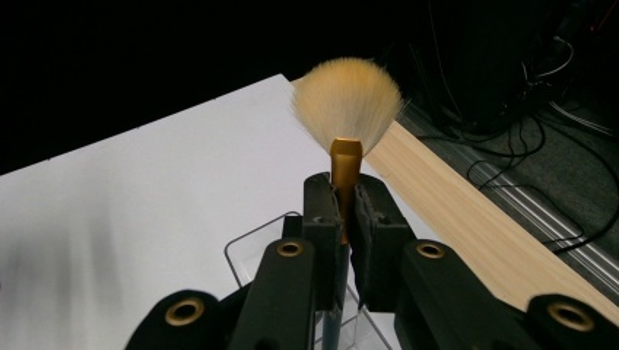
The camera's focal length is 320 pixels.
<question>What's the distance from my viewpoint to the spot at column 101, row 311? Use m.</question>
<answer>Maybe 0.310 m.</answer>
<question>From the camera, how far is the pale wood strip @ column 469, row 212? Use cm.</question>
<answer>Somewhere near 37.4 cm.</answer>
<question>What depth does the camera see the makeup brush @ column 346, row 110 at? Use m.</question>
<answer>Estimated at 0.095 m.</answer>
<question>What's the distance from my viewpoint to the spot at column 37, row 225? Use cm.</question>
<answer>38.5 cm from the camera.</answer>
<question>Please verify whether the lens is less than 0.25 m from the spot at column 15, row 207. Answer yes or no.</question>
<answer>no</answer>
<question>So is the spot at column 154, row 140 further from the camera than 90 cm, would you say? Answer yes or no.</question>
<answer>no</answer>
